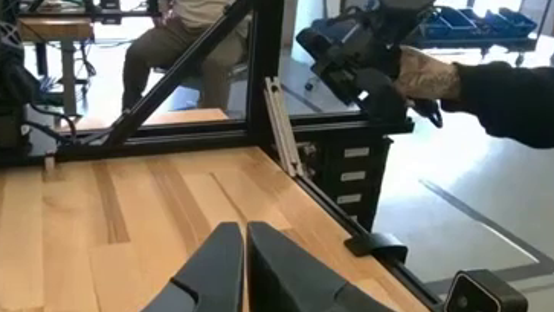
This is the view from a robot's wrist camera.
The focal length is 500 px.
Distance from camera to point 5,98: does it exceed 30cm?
Yes
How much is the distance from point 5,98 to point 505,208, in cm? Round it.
254
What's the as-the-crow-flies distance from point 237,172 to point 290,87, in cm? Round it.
311
